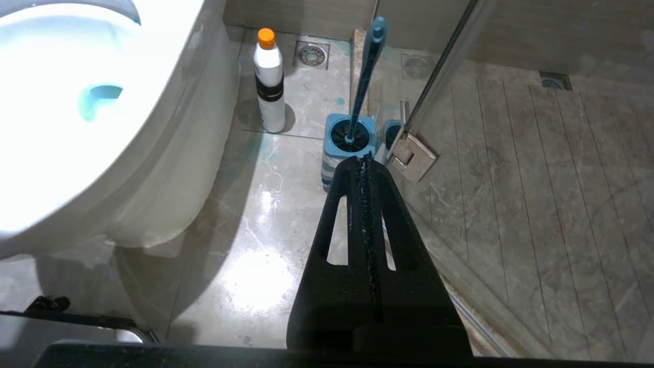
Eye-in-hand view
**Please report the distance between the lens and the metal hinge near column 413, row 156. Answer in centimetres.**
49.6 cm

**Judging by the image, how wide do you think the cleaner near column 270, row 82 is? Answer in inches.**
2.3 in

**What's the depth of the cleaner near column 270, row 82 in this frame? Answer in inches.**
26.8 in

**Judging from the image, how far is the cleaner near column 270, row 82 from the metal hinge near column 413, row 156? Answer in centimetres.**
35.4 cm

